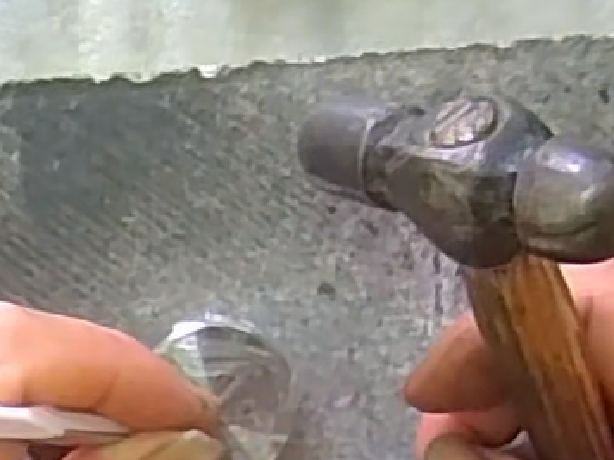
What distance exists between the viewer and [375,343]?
248 mm

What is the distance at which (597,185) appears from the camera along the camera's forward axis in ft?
0.49

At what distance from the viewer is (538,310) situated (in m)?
0.18

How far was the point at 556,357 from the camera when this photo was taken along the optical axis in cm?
18.6

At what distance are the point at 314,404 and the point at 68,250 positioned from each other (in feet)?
0.21

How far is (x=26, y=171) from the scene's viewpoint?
9.26 inches

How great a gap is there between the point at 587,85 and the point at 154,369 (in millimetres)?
131

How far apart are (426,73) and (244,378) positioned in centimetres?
8.3

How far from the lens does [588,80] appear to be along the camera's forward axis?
258 mm

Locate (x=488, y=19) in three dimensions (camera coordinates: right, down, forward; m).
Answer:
(0.052, -0.060, 0.314)

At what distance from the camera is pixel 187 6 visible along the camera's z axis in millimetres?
298

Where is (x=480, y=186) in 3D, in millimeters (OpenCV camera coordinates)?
(26, -6, 162)

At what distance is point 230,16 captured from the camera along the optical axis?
300mm

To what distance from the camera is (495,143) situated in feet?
0.54

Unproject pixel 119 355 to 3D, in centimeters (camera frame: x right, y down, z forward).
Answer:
(-3.1, 2.1, 17.9)
